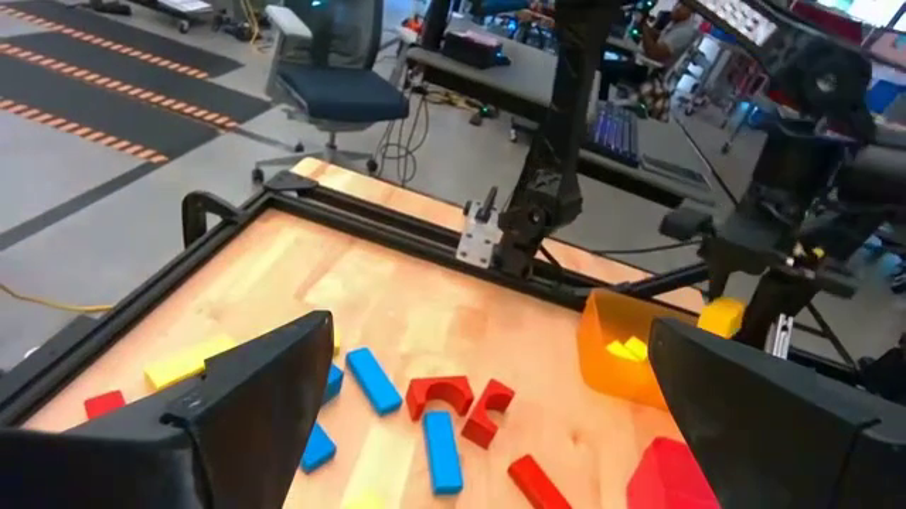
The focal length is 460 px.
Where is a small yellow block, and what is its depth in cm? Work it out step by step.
Position in the image: (722, 313)
Edges: (704, 308), (741, 323)
Size in pixels = √((741 − 704)² + (323 − 308)²) = 40 px
Real size ≈ 4.3 cm
Distance from the camera = focal length × real size / size in pixels = 460 × 4.3 / 40 = 49.5 cm
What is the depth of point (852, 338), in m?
2.605
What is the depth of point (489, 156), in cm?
328.6
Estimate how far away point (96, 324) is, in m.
0.423
